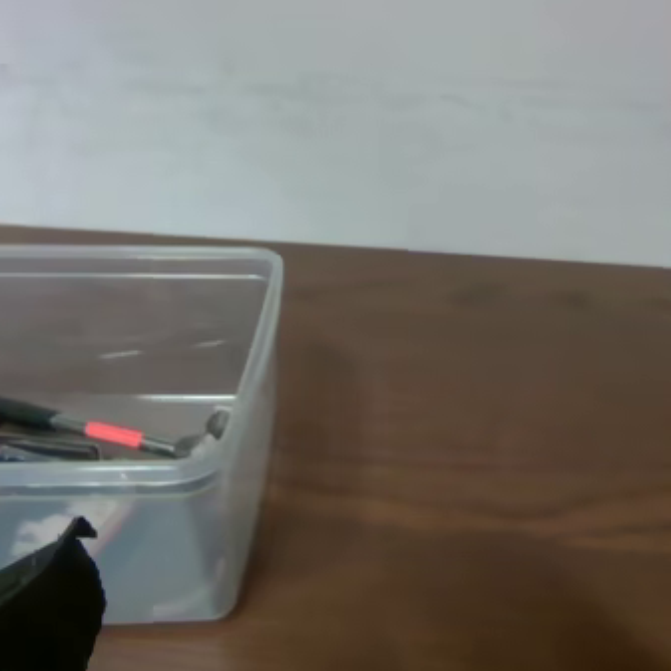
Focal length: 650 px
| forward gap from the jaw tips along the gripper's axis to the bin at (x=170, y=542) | 11 cm |
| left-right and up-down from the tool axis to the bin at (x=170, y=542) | left 9 cm; down 9 cm |
